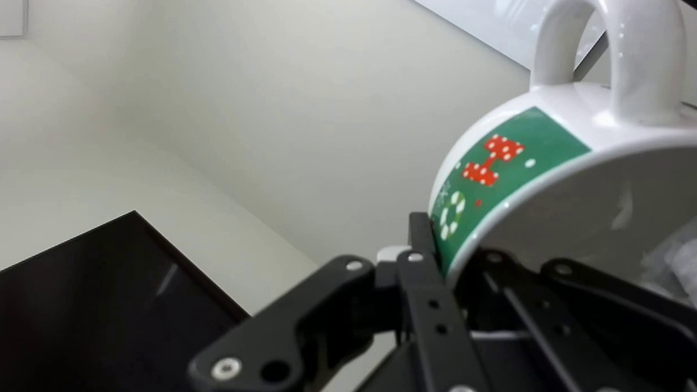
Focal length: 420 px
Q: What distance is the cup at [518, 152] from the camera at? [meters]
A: 0.119 m.
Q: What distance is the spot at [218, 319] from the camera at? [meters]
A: 1.130 m.
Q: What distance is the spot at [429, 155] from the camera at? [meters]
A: 1.214 m.
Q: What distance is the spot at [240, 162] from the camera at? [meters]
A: 1.507 m.
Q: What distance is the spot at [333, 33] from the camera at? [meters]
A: 1.202 m.
